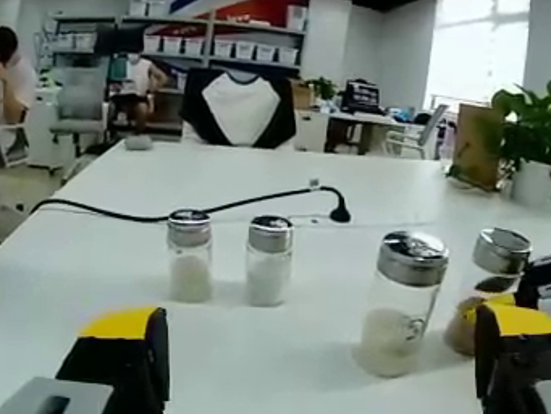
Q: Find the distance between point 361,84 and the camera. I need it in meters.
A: 3.218
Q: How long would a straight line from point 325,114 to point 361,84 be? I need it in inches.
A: 28.6
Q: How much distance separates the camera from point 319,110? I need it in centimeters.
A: 289.0
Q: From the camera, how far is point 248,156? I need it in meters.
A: 1.013
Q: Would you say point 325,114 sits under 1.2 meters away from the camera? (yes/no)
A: No.
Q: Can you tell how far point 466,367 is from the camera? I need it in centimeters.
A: 25.8
